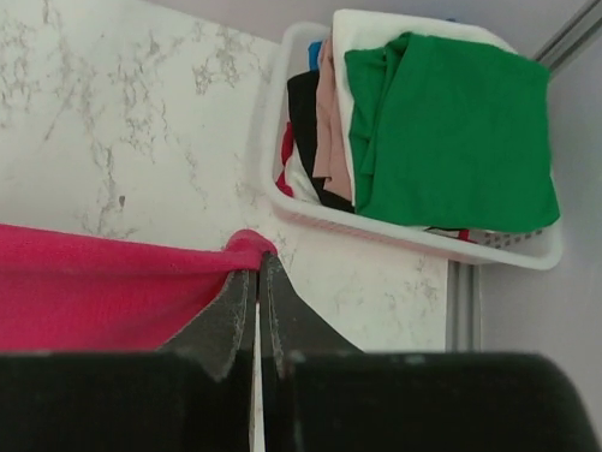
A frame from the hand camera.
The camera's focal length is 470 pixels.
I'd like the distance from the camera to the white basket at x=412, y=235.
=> 49.0 centimeters
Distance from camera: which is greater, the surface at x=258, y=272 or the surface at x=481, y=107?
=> the surface at x=481, y=107
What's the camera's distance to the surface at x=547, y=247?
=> 53.1 centimeters
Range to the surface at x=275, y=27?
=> 66.5 centimeters
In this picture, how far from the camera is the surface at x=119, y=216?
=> 51.5 centimeters
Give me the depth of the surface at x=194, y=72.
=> 62.4 centimeters
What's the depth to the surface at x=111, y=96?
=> 57.3 centimeters
